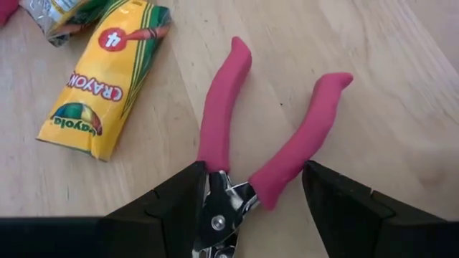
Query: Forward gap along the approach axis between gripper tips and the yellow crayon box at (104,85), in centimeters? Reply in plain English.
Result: The axial distance from the jaws to the yellow crayon box at (104,85) is 1.4 cm.
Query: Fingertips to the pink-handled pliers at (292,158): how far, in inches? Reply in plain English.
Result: The distance separating the pink-handled pliers at (292,158) from the fingertips is 1.0 in.
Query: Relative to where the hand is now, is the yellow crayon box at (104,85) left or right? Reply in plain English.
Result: To bring the tool in line with the yellow crayon box at (104,85), nudge it left.
